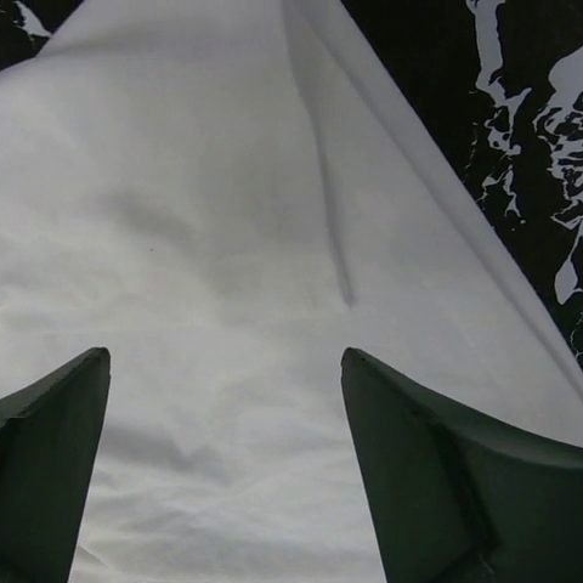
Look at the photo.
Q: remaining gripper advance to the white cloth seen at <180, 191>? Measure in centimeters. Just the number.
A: 6.5
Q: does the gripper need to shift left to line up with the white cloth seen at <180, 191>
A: yes
